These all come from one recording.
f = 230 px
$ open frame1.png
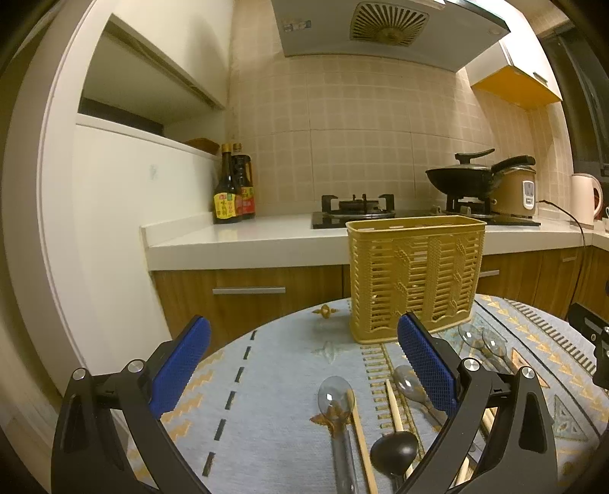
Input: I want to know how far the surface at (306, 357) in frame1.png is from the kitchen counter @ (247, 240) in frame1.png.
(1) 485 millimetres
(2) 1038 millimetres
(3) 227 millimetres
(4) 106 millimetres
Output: 3
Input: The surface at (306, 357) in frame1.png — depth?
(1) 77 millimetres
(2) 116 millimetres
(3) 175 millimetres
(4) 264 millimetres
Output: 4
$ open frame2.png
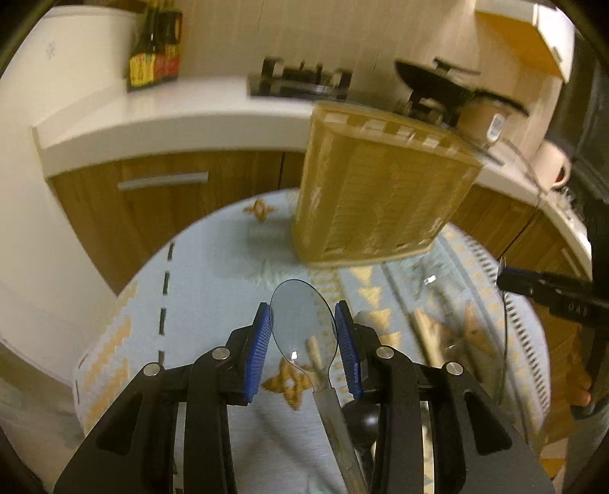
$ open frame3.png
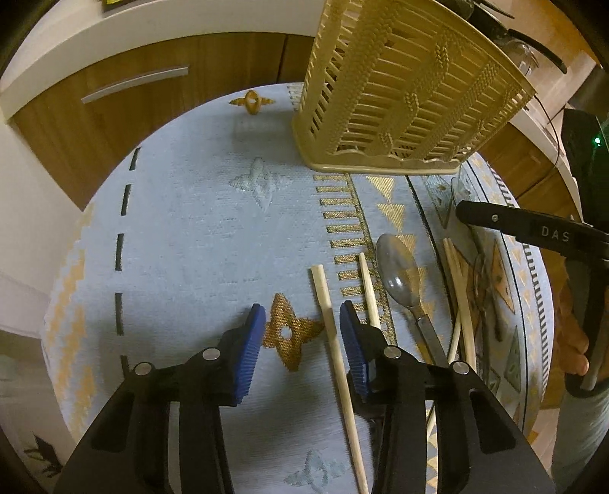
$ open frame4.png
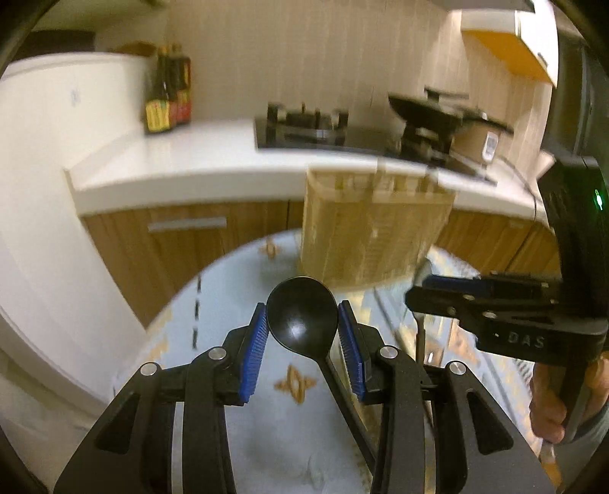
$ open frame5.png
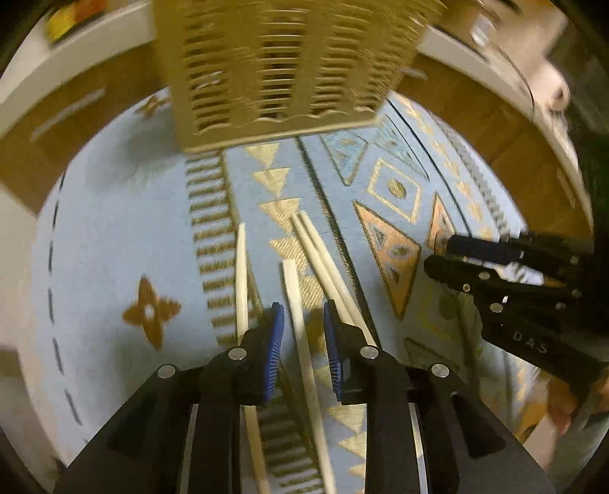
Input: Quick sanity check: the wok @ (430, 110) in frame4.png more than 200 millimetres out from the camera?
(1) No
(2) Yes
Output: 2
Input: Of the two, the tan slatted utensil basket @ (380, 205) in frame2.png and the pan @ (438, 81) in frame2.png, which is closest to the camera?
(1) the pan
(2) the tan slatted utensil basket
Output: 2
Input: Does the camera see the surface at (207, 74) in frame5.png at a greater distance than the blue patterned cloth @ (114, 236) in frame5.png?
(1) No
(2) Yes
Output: 1
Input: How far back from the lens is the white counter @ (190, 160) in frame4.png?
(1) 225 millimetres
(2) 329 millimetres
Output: 2
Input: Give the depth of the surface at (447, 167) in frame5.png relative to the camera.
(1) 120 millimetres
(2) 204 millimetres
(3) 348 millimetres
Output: 2
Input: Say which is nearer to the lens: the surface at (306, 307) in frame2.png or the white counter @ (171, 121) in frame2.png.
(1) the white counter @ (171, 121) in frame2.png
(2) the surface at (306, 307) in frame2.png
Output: 2
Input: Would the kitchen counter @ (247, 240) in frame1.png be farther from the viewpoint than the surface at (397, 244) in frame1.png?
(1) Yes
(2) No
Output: 1
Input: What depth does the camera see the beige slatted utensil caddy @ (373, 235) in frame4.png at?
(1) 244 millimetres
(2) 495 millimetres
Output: 1
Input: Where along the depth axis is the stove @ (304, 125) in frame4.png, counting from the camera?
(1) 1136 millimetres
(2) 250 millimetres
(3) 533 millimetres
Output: 3
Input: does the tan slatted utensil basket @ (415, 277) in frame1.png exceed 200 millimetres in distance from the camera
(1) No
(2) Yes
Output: 2
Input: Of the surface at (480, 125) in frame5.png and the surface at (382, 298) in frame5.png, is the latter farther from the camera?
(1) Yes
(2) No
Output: 2
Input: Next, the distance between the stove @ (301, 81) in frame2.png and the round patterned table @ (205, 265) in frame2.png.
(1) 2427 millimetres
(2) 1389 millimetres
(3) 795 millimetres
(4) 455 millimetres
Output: 4
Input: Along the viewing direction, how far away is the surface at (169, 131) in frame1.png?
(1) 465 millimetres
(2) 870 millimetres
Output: 2
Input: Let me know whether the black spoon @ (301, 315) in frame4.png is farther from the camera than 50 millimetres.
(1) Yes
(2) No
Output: 1
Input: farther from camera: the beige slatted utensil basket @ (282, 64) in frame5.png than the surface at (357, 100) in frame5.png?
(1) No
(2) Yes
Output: 1
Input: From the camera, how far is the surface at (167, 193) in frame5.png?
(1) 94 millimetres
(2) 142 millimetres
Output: 2
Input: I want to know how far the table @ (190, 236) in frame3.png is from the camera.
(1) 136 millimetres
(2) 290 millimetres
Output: 1
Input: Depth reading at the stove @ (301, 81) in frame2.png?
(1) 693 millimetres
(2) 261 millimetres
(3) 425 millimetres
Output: 3
